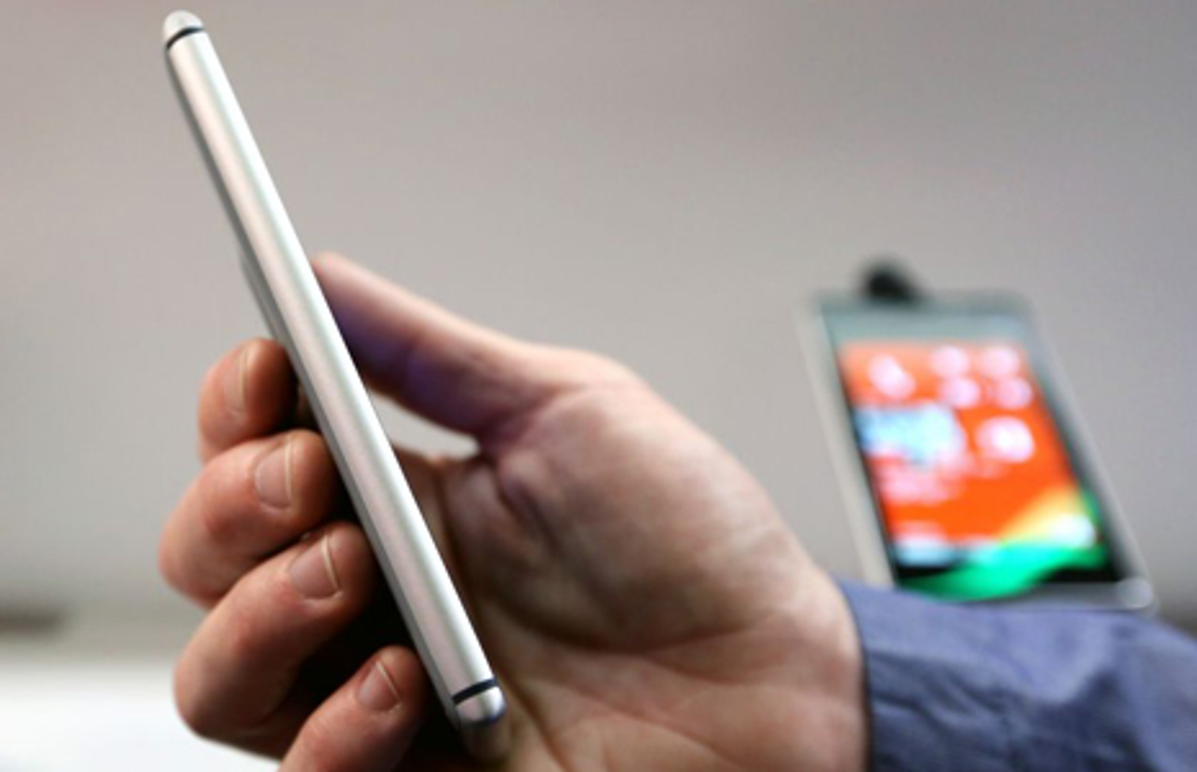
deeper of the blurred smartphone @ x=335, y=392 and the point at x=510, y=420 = The point at x=510, y=420.
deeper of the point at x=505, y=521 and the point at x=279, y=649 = The point at x=505, y=521.
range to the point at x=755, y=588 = 295 mm.
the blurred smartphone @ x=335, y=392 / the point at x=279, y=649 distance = 72 mm.
